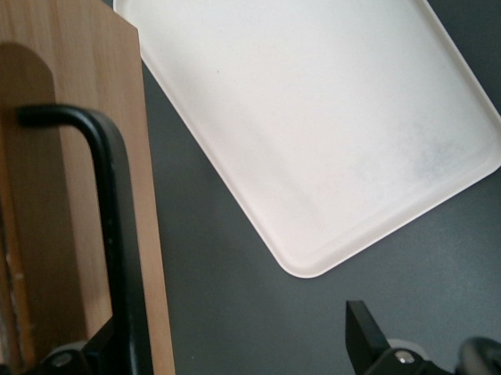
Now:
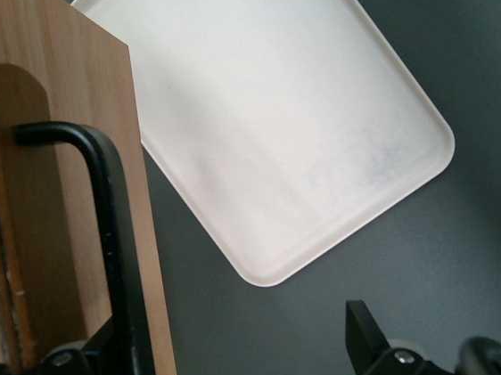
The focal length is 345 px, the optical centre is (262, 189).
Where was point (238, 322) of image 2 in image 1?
[273, 311]
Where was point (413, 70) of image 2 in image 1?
[471, 65]
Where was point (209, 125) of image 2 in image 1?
[256, 111]
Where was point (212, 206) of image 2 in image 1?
[255, 194]
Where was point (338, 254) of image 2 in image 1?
[380, 249]
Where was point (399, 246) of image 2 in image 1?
[443, 244]
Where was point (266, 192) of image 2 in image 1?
[310, 183]
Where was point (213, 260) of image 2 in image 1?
[252, 249]
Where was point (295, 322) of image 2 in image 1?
[331, 314]
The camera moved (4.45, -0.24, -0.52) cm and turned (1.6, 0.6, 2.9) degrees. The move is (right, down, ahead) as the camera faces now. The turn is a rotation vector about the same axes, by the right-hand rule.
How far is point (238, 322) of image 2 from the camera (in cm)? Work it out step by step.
In image 1: (273, 311)
Lens distortion: small
Corrected for the turn = (273, 311) rotated by (-1.6, -0.6, -2.9) degrees = (276, 321)
Disparity in x = 276 - 238 = 38 px
Pixels from centre = 276 - 262 = 14 px
Depth = (focal length · move right - pixels from centre · move ahead) / disparity = (345 · 4.45 - 14 · (-0.52)) / 38 = (1535.25 - (-7.28)) / 38 = 1542.53 / 38 = 40.6 cm
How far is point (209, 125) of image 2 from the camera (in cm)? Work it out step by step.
In image 1: (256, 111)
Lens distortion: small
Corrected for the turn = (256, 111) rotated by (-1.6, -0.6, -2.9) degrees = (249, 122)
Disparity in x = 249 - 209 = 40 px
Pixels from centre = 249 - 262 = -13 px
Depth = (focal length · move right - pixels from centre · move ahead) / disparity = (345 · 4.45 - (-13) · (-0.52)) / 40 = (1535.25 - 6.76) / 40 = 1528.49 / 40 = 38.2 cm
